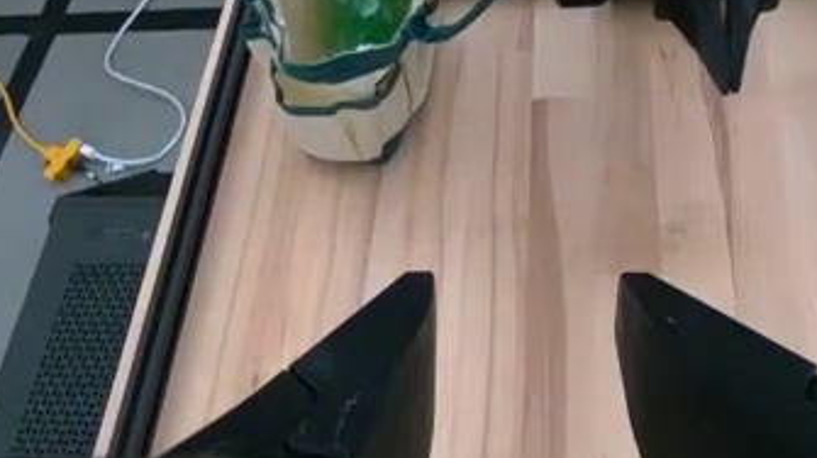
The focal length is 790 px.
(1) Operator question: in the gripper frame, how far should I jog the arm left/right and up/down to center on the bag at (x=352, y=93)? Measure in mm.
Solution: Left by 82 millimeters, down by 70 millimeters
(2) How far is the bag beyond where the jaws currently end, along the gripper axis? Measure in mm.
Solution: 410 millimeters
